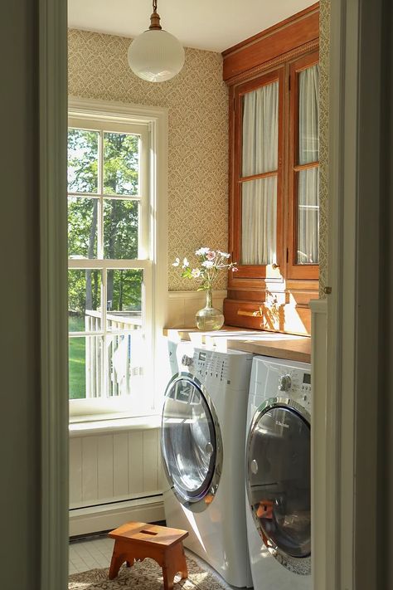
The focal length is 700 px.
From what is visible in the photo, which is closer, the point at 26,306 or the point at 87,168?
the point at 26,306

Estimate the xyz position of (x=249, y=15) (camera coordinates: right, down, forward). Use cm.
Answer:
(27, -143, 356)

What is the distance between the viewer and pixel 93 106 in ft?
12.5

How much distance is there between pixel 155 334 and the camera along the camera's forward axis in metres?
4.04

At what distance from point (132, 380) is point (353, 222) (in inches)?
94.7

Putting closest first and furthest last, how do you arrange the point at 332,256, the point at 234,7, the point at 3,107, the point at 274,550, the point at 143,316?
the point at 3,107 → the point at 332,256 → the point at 274,550 → the point at 234,7 → the point at 143,316

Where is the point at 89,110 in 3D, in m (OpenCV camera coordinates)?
(-0.59, -1.01, 3.81)

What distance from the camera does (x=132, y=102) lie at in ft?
12.9

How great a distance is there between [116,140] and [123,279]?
31.2 inches

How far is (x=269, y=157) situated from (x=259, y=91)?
396mm

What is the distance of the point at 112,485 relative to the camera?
377 cm

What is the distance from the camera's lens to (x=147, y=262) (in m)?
4.05

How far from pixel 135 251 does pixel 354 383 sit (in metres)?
2.38

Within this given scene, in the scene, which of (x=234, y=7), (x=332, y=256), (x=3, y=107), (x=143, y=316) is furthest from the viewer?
(x=143, y=316)

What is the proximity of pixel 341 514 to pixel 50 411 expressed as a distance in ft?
2.96

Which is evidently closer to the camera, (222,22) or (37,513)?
(37,513)

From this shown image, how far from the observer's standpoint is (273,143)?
3.86 meters

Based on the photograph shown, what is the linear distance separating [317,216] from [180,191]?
96 centimetres

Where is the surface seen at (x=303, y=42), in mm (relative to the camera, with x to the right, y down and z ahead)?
(548, -1285, 3555)

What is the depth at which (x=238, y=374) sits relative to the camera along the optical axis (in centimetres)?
305

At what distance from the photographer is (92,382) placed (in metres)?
3.91

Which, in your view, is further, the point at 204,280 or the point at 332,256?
the point at 204,280

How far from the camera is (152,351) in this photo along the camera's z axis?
13.2ft
